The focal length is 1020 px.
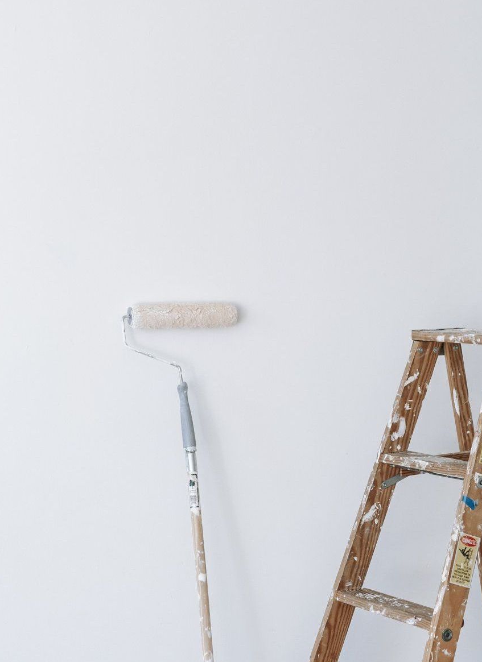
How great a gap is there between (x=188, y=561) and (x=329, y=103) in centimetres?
109

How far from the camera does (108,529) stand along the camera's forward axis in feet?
7.36

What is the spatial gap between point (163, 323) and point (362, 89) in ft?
2.40

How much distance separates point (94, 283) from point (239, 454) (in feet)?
1.63

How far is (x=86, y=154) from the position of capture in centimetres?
224

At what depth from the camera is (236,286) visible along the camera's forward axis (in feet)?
7.63

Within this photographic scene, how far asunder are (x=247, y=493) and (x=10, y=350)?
61cm

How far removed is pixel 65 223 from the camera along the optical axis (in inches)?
87.8

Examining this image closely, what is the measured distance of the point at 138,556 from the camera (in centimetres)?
226

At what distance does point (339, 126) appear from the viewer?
2386 millimetres

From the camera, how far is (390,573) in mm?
2397

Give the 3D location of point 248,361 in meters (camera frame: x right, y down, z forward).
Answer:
(0.02, 0.07, 2.33)

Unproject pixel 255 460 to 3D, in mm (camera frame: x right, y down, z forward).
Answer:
(32, 298, 2330)

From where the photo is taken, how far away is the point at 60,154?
2.23 m

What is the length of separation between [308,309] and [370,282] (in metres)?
0.16

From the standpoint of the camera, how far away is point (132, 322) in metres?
2.21

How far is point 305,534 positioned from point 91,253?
0.80 m

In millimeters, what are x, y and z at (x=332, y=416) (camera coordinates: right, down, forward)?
(215, 200, 2378)
